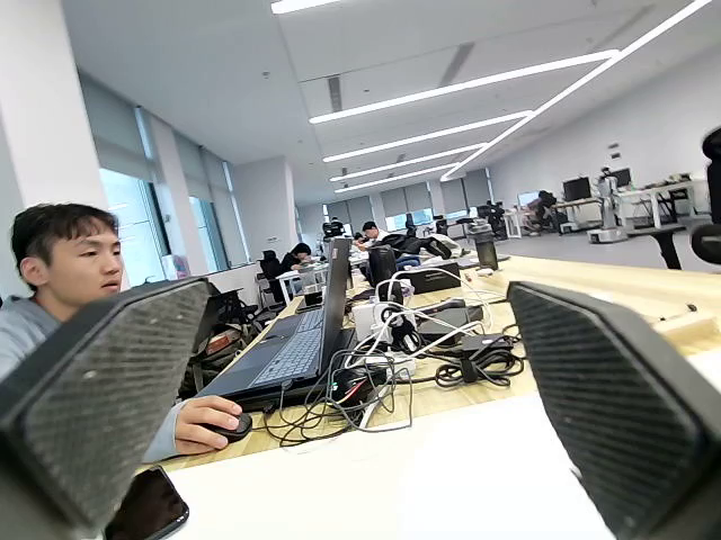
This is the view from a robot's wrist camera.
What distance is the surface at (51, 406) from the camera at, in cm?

~5.0 cm.

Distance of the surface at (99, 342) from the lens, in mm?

~58 mm.

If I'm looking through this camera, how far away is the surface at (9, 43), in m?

~1.288 m.

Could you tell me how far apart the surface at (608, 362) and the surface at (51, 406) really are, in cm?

~8.7 cm.

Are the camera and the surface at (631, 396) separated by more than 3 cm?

Yes.

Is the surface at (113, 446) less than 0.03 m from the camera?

No.

